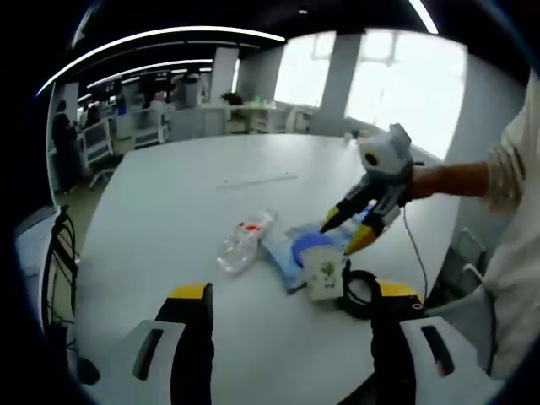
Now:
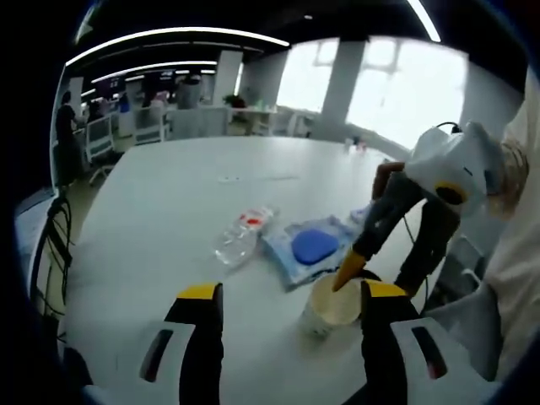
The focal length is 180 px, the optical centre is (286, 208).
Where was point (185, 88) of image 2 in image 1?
[183, 87]
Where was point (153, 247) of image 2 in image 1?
[157, 256]
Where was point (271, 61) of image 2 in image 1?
[267, 56]
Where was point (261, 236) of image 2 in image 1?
[261, 242]
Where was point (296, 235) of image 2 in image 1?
[296, 239]
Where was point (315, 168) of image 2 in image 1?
[314, 166]
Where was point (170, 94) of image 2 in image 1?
[167, 94]
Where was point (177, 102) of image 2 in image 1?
[175, 101]
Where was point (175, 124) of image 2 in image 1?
[173, 124]
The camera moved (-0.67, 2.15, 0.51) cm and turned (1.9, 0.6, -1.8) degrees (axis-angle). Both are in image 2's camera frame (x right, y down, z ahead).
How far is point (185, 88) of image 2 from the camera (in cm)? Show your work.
In image 1: (183, 87)
Lens distortion: too large to triangulate
Depth by eye ~ 177.6 cm
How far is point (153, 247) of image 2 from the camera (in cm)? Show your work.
In image 1: (157, 256)
Lens distortion: too large to triangulate
Depth by eye ~ 26.9 cm
